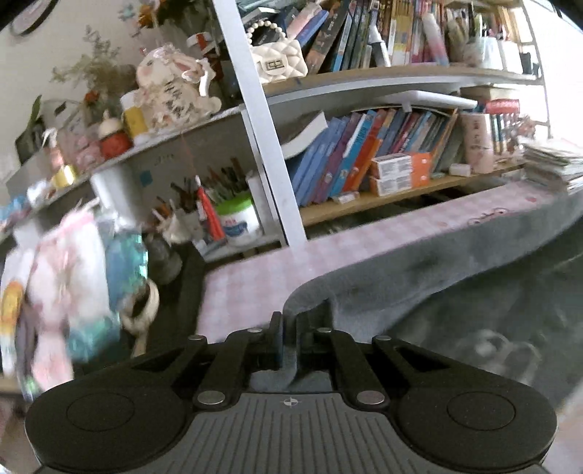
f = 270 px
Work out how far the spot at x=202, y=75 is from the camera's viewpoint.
0.39 metres.
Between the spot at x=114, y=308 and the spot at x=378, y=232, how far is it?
0.50 metres.
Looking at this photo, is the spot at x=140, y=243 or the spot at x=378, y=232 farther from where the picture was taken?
The spot at x=378, y=232.
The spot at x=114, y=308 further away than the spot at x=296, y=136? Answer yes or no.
No.
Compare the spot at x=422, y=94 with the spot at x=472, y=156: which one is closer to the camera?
The spot at x=422, y=94.
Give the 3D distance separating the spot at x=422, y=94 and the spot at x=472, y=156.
0.26 metres.
